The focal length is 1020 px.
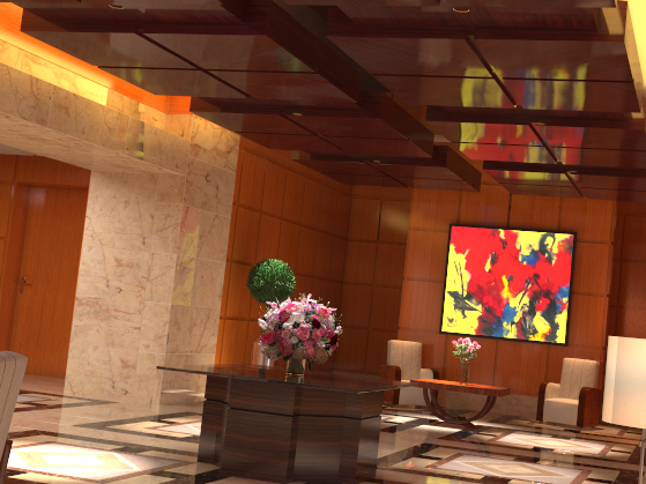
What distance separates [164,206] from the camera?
1252cm

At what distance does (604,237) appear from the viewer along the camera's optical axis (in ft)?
50.0

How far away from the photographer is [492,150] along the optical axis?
11.5 metres

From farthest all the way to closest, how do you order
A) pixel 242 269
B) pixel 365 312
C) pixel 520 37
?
pixel 365 312, pixel 242 269, pixel 520 37

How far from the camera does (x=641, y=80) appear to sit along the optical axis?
8637 millimetres

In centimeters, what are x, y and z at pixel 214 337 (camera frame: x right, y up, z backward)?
(-140, -125, -1349)

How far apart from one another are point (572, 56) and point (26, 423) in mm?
5882

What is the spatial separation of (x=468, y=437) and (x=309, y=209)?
6293 millimetres

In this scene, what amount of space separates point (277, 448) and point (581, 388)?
7739mm

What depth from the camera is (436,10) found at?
693 centimetres

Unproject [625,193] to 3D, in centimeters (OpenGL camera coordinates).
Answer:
(411, 66, -1363)

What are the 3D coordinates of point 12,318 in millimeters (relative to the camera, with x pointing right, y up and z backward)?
(-4414, -1086, -15056)

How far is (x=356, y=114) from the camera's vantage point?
34.5 feet

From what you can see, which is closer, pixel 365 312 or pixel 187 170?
pixel 187 170

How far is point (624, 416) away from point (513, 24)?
4381mm

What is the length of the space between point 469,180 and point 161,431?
640 cm

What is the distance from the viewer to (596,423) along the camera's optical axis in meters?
14.4

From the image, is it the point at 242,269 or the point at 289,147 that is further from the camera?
the point at 242,269

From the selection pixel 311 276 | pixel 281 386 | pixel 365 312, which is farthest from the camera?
pixel 365 312

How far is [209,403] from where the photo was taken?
8198 millimetres

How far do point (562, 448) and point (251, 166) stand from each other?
6.13m

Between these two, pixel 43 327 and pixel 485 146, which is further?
pixel 43 327

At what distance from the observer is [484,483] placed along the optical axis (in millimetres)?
8353
